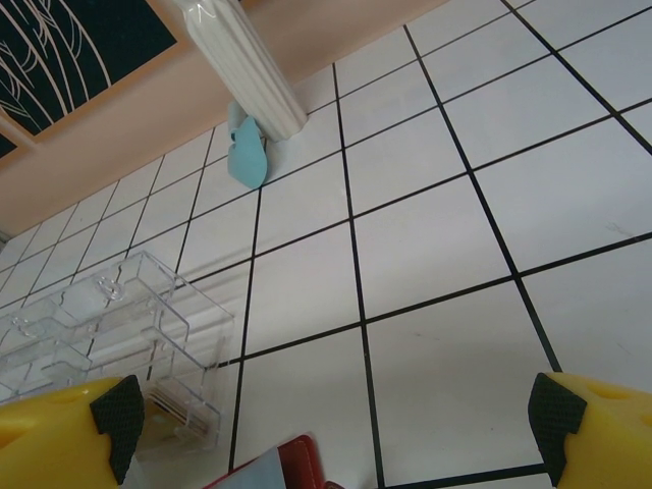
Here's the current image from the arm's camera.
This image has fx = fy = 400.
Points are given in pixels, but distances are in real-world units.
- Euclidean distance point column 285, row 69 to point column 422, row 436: 50.4 centimetres
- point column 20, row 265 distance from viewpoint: 65.0 centimetres
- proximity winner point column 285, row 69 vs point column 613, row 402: point column 613, row 402
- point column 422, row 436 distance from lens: 21.0 centimetres
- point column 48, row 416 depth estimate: 7.1 centimetres
